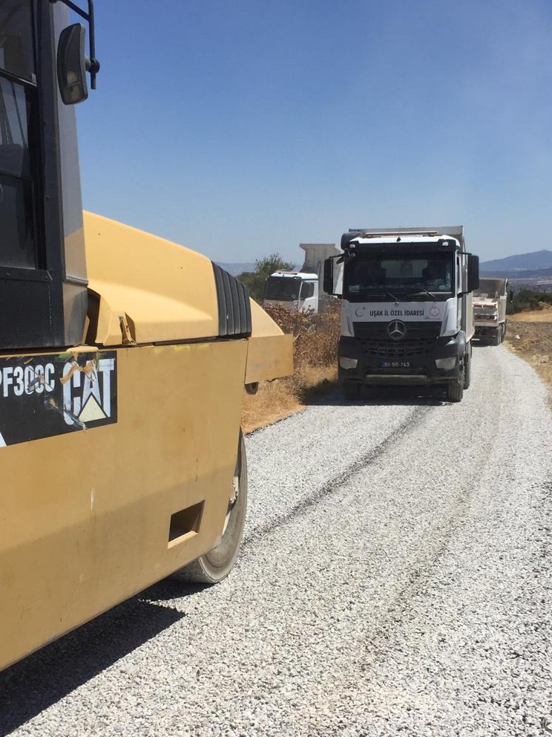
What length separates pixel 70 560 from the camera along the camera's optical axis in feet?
9.82

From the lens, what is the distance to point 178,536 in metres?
4.01

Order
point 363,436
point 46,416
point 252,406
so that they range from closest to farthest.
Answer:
point 46,416 → point 363,436 → point 252,406

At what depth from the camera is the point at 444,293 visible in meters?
14.0

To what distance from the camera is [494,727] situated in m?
3.39

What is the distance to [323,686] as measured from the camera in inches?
147

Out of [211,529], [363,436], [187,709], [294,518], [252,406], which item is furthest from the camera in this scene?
[252,406]

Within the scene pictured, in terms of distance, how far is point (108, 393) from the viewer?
317 centimetres

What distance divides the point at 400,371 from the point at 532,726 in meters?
10.9

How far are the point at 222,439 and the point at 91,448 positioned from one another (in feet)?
4.12

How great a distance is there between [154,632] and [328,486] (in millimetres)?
3639

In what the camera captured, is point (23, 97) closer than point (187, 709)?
Yes

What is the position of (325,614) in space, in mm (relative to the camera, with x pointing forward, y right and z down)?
(4624, 291, 1454)

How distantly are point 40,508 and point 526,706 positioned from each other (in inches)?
93.3

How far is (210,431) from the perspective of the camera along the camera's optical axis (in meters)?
4.08

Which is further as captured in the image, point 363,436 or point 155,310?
point 363,436

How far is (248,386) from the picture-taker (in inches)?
205

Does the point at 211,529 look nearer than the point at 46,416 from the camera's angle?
No

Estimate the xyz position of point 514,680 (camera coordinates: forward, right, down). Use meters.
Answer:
(3.83, 1.17, 1.53)

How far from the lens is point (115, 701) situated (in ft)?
11.6

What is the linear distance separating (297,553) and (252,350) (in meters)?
1.68

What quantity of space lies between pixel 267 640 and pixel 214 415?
127 cm

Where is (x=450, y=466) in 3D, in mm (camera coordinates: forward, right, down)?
(8829, 1941, 1091)
